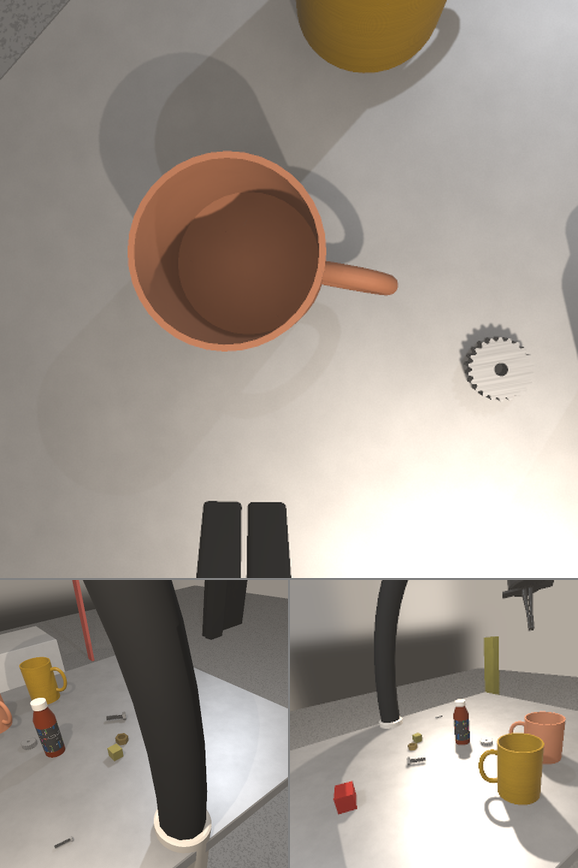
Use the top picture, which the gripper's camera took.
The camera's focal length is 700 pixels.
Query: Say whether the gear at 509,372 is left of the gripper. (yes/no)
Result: no
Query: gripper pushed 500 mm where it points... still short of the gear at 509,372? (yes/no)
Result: no
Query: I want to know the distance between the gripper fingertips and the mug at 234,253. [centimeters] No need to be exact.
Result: 31 cm
